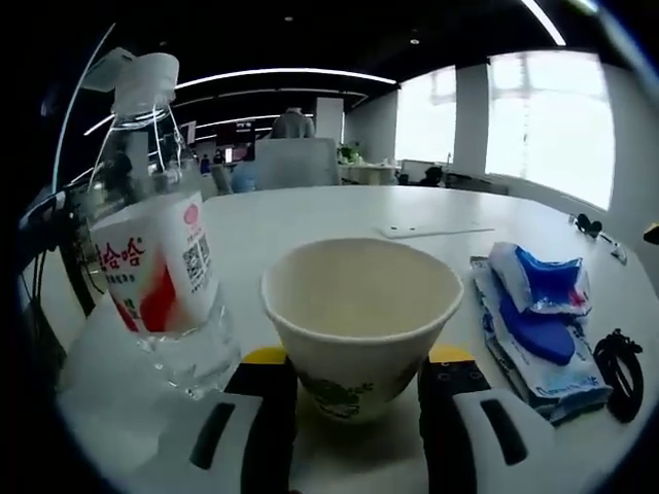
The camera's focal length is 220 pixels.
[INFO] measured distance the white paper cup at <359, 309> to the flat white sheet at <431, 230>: 312 mm
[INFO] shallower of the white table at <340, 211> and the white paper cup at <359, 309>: the white paper cup
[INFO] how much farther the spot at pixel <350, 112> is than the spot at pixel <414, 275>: 5513 mm
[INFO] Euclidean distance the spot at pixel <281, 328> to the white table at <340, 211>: 426 mm
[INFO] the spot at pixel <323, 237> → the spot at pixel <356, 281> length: 223 mm
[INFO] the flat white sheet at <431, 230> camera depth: 385 mm
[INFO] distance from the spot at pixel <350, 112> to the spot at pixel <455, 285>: 7000 mm
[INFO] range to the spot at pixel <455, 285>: 86 mm
